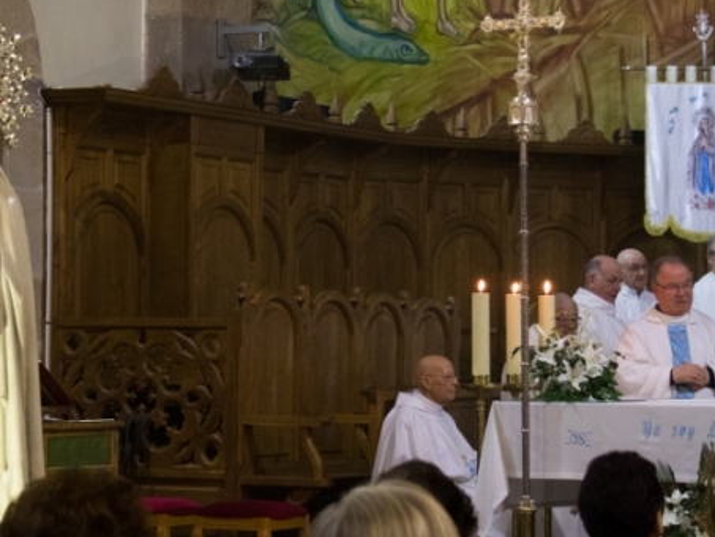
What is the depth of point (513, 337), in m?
13.458
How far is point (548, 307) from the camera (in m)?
14.385
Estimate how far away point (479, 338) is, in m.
13.212
